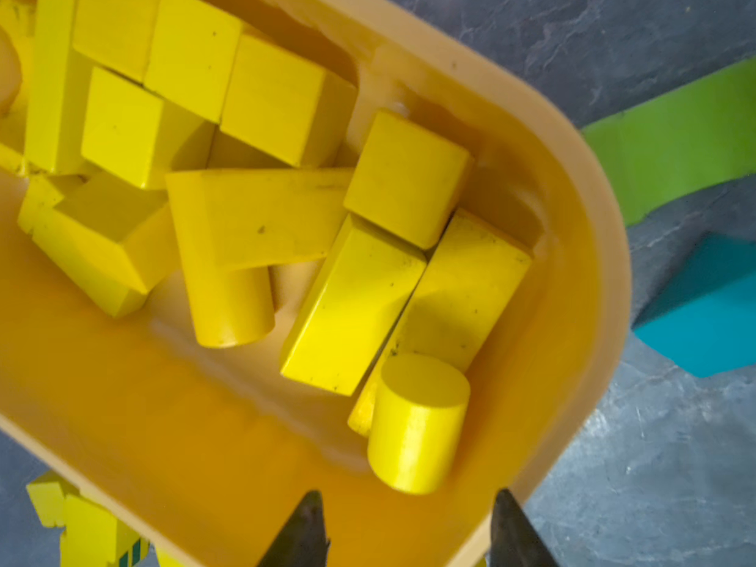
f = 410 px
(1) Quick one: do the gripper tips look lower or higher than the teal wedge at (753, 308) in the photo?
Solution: lower
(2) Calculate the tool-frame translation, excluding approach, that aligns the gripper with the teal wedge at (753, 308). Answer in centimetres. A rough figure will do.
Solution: right by 10 centimetres / up by 3 centimetres
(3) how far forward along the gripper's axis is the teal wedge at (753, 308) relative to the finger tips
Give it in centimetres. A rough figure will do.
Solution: 4 centimetres
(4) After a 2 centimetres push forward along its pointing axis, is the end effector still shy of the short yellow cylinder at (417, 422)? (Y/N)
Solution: Y
